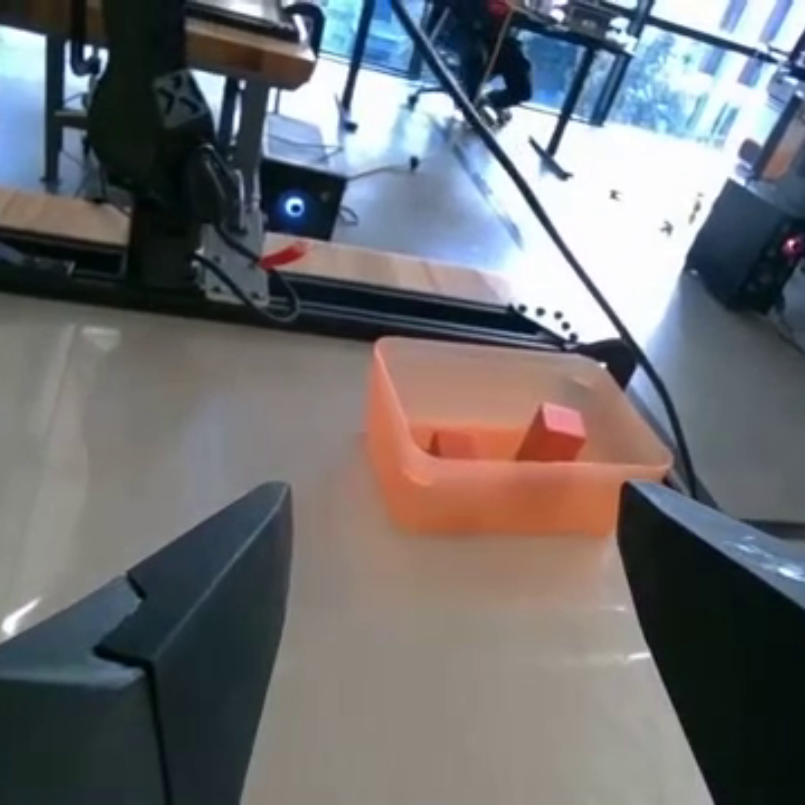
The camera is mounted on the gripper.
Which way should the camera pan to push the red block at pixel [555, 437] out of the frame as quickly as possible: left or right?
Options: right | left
left
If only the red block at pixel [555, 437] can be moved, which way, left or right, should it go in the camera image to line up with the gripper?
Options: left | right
left
